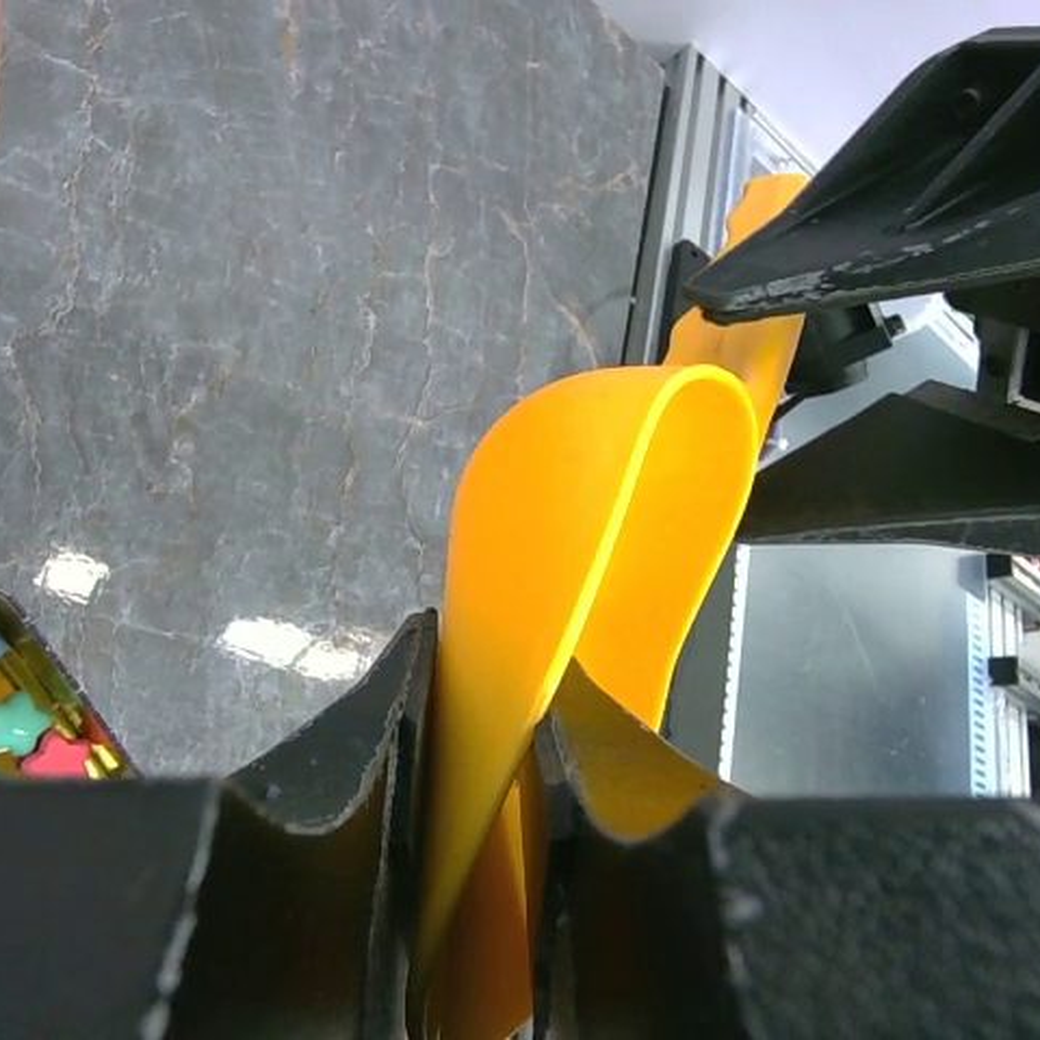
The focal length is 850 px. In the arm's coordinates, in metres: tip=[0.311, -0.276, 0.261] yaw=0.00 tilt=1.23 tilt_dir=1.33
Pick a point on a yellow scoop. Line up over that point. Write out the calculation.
Yellow scoop: pixel (601, 497)
Going straight down, the gripper lands at: (134, 707)
Error right in the picture ≈ -0.007 m (as if seen from straight overhead; perspective puts the point's pixel right of the landing spot)
Error up in the picture ≈ 0.013 m
Picture right, in the arm's axes = (cos(yaw), sin(yaw)) = (cos(0.00), sin(0.00)) = (1.000, 0.000)
Picture up, in the arm's axes = (-sin(yaw), cos(yaw)) = (0.000, 1.000)
Move = error right × picture right + error up × picture up = -0.007 × (1.000, 0.000) + 0.013 × (0.000, 1.000) = (-0.007, 0.013) m
Goal = tip + move = (0.311, -0.276) + (-0.007, 0.013) = (0.304, -0.263) m
Length of the move = √((-0.007)² + 0.013²) = 0.015 m
Lined up before moving (within 0.02 m)? 0.015 < 0.02, so yes
